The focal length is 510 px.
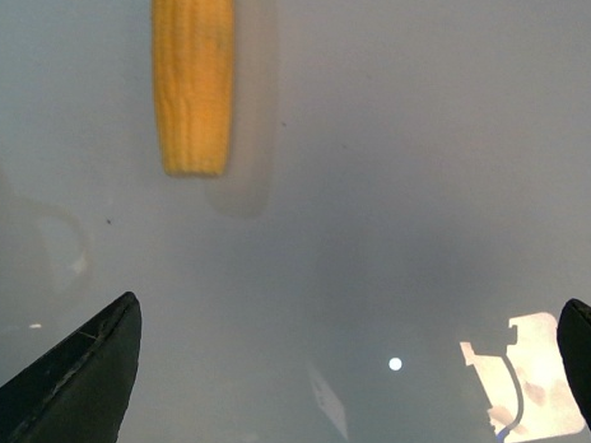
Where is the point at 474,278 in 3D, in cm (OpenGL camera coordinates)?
(10.3, -3.3, -29.2)

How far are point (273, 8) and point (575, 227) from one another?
9.10 inches

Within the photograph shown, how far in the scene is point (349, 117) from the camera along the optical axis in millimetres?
314

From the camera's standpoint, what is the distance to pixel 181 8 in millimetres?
291

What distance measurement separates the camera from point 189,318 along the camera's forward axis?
0.322m

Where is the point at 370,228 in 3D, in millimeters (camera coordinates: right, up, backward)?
(45, -4, -306)

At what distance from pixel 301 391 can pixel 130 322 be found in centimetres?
22.6

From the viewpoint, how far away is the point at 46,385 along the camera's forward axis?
0.075 meters

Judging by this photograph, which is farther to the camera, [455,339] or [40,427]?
[455,339]

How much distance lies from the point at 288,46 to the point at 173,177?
0.113 meters

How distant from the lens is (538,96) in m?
0.295

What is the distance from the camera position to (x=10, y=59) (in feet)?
1.241

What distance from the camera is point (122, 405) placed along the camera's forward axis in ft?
0.312

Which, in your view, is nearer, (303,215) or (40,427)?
(40,427)

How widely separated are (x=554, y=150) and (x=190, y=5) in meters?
0.229

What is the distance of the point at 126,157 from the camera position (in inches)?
13.46

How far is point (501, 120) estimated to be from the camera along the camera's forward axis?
0.978 feet

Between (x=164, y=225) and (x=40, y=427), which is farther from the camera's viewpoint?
(x=164, y=225)

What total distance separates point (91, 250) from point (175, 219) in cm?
6.3

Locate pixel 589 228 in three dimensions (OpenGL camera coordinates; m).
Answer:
(0.166, -0.004, -0.282)

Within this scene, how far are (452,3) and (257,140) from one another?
150 mm
